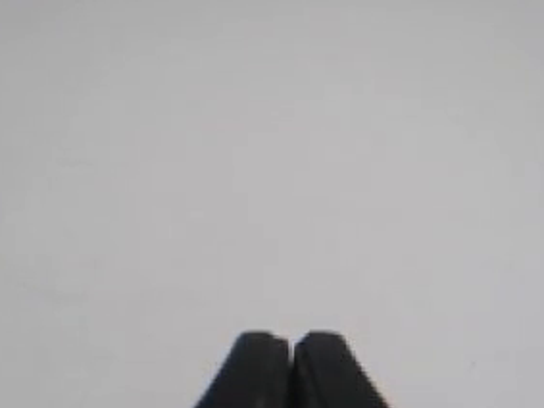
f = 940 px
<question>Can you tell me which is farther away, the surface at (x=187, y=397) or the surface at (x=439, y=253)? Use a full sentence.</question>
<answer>For the surface at (x=187, y=397) versus the surface at (x=439, y=253), the deeper object is the surface at (x=439, y=253).</answer>
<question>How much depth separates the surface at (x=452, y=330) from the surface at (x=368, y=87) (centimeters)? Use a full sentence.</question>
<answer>Along the optical axis, the surface at (x=368, y=87) is offset behind the surface at (x=452, y=330) by 16.7 cm.</answer>
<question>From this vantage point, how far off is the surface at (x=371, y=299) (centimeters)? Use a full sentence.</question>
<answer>The camera is separated from the surface at (x=371, y=299) by 40.6 cm.</answer>
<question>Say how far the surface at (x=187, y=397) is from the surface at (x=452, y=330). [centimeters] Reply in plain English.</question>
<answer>Straight-line distance, the surface at (x=187, y=397) to the surface at (x=452, y=330): 11.2 cm.</answer>
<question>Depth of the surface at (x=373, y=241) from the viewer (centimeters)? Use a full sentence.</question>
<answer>Measured from the camera, the surface at (x=373, y=241) is 43.8 cm away.</answer>
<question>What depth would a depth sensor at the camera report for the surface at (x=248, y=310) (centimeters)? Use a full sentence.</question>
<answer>Measured from the camera, the surface at (x=248, y=310) is 40.0 cm away.</answer>
